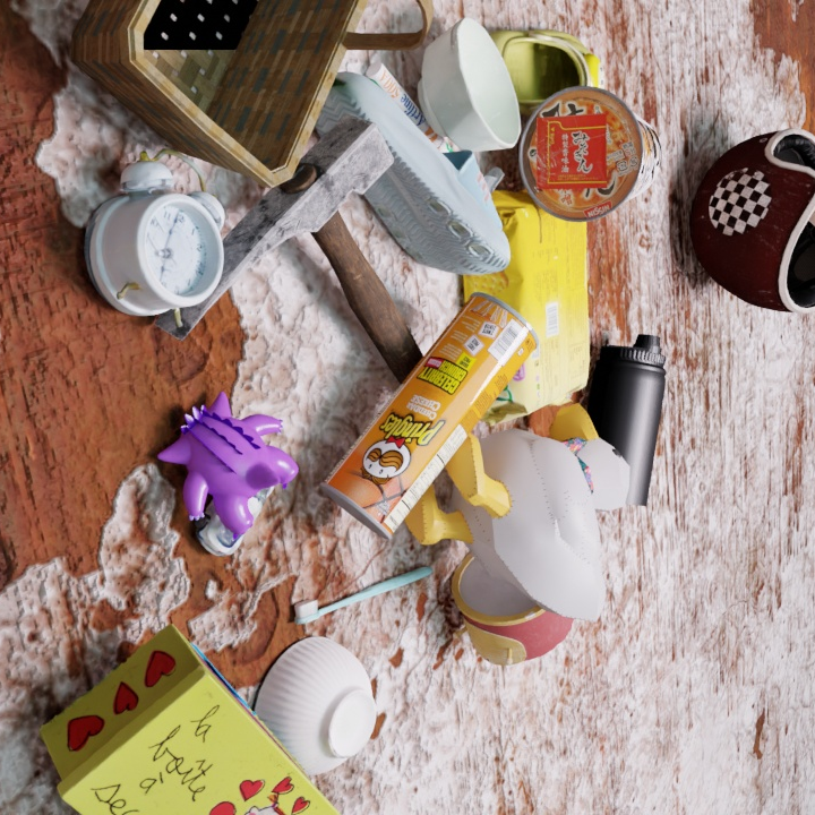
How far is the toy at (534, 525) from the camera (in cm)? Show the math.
Opposite edges: (416, 505), (626, 504)
Real size across the view ≈ 20.3 cm
Size in the image = √((626 − 416)² + (505 − 504)²) = 210 px
Focal length ≈ 1040 px
Depth = focal length × real size ÷ size in the image = 1040 × 20.3 ÷ 210 = 100.5 cm
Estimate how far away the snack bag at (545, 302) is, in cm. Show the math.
Opposite edges: (522, 193), (528, 411)
Real size across the view ≈ 22.3 cm
Size in the image = √((528 − 522)² + (411 − 193)²) = 218 px
Depth = focal length × real size ÷ size in the image = 1040 × 22.3 ÷ 218 = 106.4 cm
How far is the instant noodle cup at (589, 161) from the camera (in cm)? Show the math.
Opposite edges: (518, 153), (659, 153)
Real size across the view ≈ 13.8 cm
Size in the image = 659 − 518 = 141 px
Depth = focal length × real size ÷ size in the image = 1040 × 13.8 ÷ 141 = 101.8 cm
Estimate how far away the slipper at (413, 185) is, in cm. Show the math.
Opposite edges: (340, 72), (491, 273)
Real size across the view ≈ 21.3 cm
Size in the image = √((491 − 340)² + (273 − 72)²) = 251 px
Depth = focal length × real size ÷ size in the image = 1040 × 21.3 ÷ 251 = 88.3 cm
